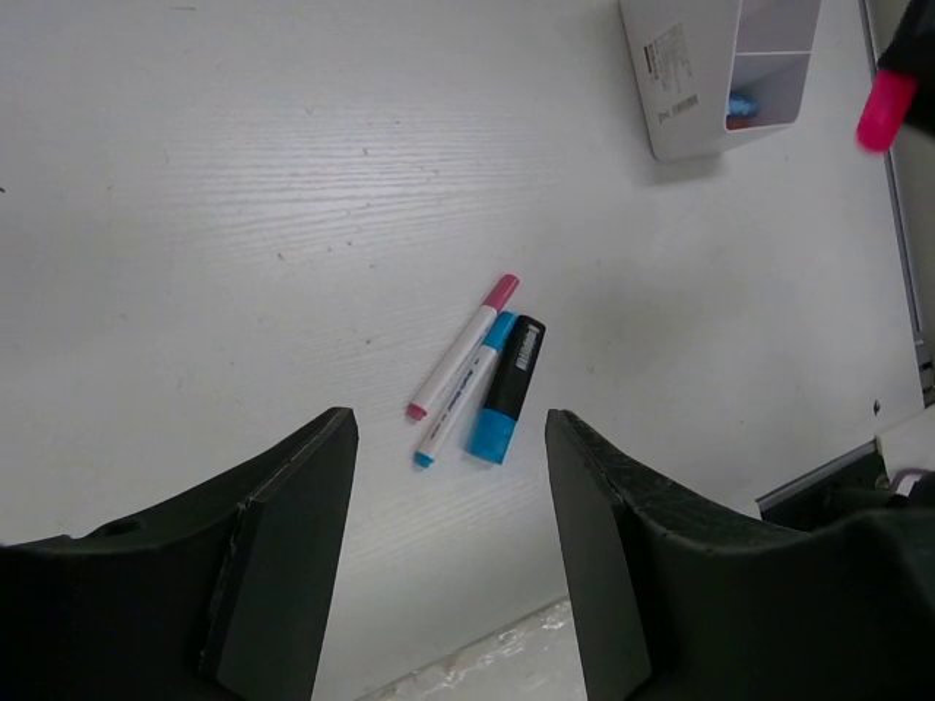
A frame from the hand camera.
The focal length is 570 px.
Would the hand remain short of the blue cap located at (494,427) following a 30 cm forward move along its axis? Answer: No.
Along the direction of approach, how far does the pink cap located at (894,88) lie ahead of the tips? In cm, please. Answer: 18.9 cm.
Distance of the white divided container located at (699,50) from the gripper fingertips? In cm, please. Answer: 39.6 cm.
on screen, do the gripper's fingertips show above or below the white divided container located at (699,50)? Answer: Below.
